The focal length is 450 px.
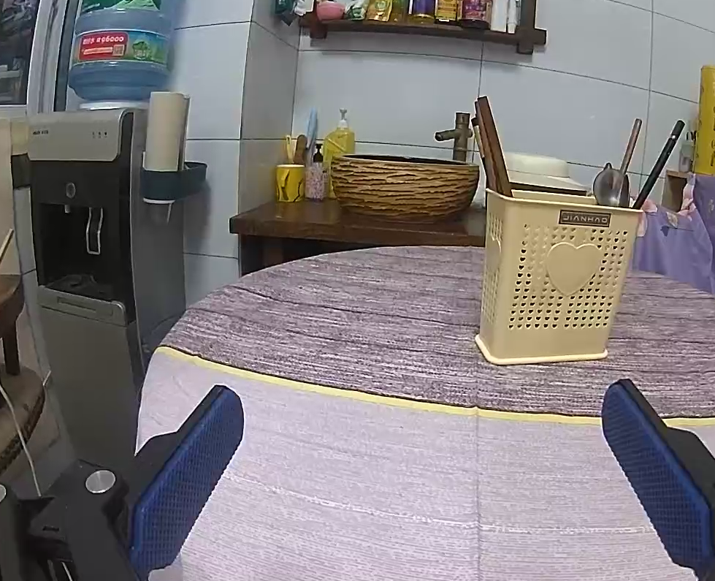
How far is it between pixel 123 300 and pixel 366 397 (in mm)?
783

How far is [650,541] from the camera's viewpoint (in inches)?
7.29

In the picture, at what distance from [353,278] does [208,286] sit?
683mm

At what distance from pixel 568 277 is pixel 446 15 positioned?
112.0cm

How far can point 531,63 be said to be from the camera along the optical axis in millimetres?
1219

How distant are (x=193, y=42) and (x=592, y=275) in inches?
42.54

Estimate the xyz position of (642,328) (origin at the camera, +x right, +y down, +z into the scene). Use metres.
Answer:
(0.345, 0.053, 0.468)

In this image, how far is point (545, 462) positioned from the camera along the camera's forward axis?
10.54 inches

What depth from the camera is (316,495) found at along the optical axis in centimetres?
24.7

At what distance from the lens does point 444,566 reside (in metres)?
0.195

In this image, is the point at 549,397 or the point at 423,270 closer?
the point at 549,397

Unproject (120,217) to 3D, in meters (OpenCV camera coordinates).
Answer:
(-0.514, -0.144, 0.856)

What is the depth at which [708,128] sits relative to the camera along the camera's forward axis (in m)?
0.985

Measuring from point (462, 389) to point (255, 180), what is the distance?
97.1 cm

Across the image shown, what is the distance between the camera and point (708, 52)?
106.3cm

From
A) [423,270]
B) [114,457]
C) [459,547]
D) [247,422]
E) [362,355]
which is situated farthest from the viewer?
[114,457]

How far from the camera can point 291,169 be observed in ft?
4.127

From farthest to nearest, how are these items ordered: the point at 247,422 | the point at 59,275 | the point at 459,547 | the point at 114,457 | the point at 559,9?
the point at 559,9
the point at 114,457
the point at 59,275
the point at 247,422
the point at 459,547

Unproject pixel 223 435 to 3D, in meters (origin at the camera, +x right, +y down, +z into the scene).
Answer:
(-0.034, 0.036, 0.105)

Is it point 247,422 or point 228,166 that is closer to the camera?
point 247,422

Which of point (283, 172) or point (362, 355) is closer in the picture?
point (362, 355)

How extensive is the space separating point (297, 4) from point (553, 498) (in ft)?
4.102

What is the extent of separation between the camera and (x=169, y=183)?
0.884 metres
